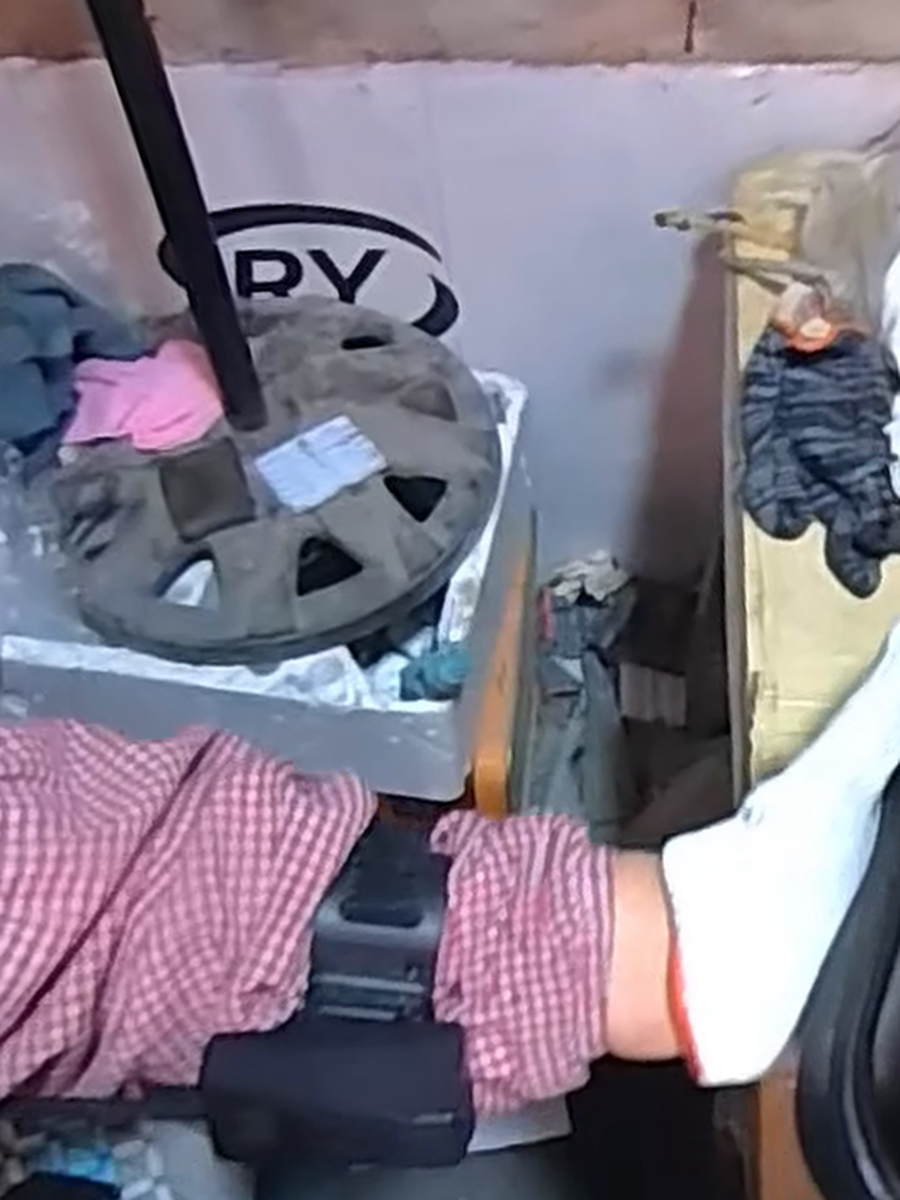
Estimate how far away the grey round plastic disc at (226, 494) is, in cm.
81.1
